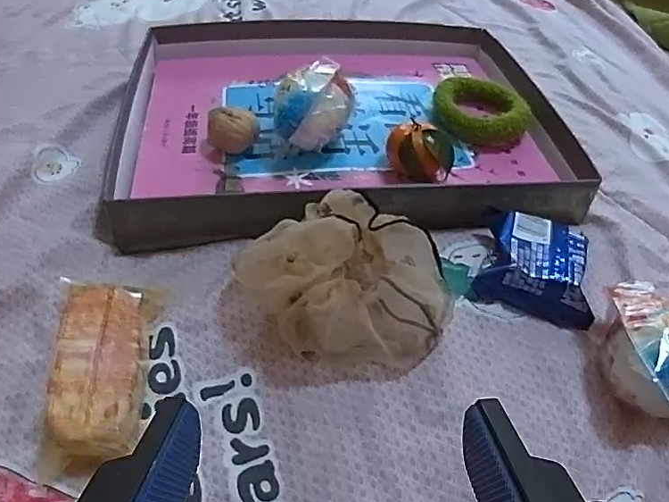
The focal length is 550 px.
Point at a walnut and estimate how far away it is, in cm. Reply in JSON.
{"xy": [232, 127], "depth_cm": 33.3}
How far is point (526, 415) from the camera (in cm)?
22.5
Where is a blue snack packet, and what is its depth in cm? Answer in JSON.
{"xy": [536, 266], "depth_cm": 26.5}
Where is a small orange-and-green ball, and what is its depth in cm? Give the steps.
Position in the image: (416, 152)
Edges: (385, 150), (454, 154)
Span in the image = sqrt((454 - 385)^2 + (154 - 150)^2) = 69 px
Real span: about 4.2 cm
Distance from the camera = focal length * real span / span in the image = 550 * 4.2 / 69 = 33.5 cm
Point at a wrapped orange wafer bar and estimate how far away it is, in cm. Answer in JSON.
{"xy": [96, 360], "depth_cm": 21.2}
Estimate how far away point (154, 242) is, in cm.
29.0
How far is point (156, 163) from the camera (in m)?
0.336
